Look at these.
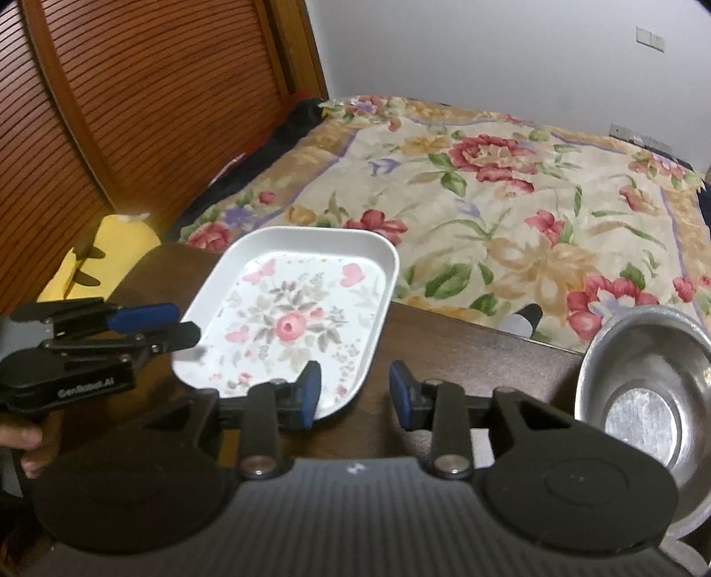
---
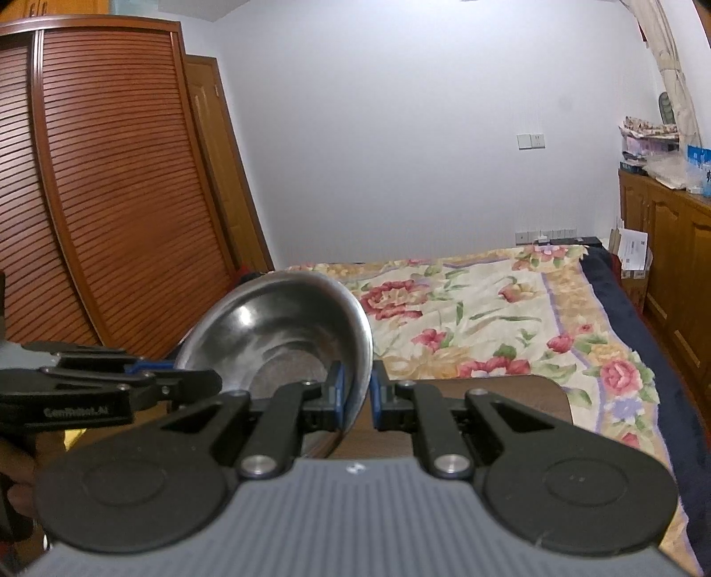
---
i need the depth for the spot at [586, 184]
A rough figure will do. 1547 mm
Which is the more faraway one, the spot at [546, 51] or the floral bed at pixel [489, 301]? the spot at [546, 51]
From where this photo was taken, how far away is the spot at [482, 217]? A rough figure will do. 1878 mm
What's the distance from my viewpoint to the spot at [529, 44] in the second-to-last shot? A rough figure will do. 1111 mm
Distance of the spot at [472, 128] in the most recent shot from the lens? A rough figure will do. 1663 mm
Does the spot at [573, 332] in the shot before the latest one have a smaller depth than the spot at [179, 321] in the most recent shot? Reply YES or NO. YES
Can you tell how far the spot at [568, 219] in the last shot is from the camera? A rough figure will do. 1686 mm
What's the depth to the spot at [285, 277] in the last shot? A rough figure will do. 197 mm
